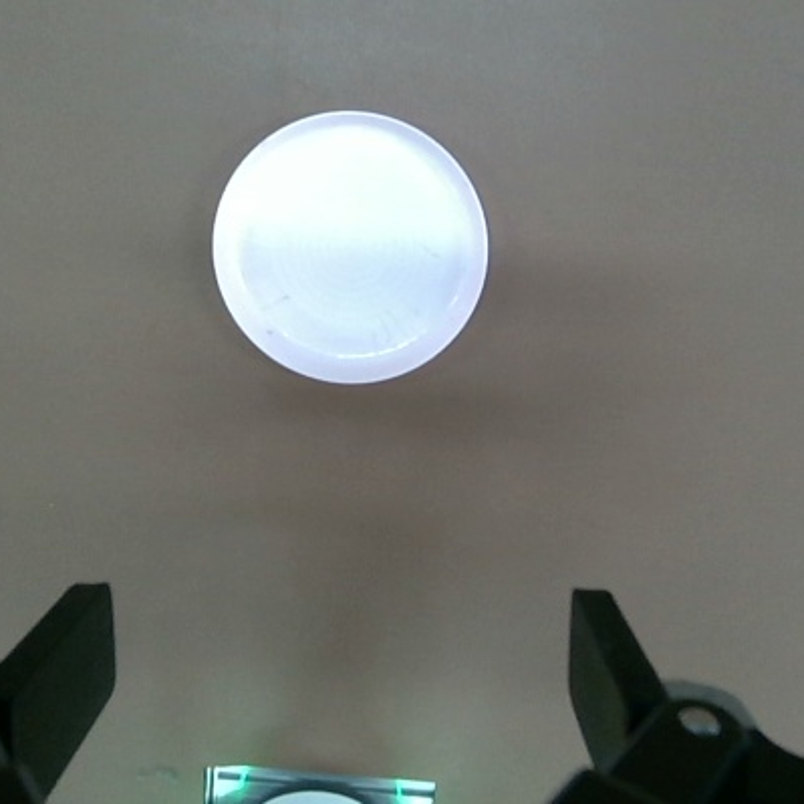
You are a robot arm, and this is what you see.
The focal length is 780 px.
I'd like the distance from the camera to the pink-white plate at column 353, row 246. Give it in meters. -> The camera is 0.540 m from the pink-white plate at column 353, row 246.
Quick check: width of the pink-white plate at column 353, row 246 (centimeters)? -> About 18.7 cm, judging by the image.
